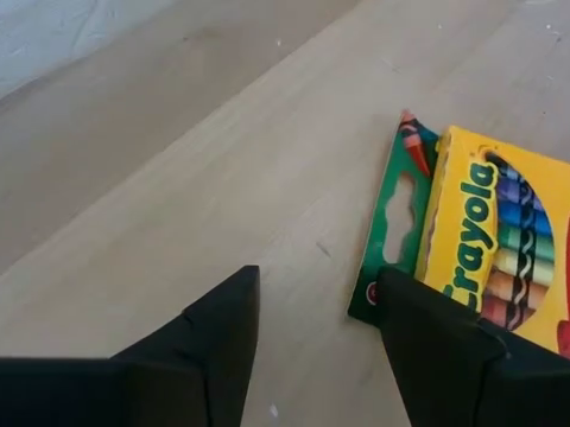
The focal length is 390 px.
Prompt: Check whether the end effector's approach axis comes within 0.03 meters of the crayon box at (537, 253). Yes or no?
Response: No.

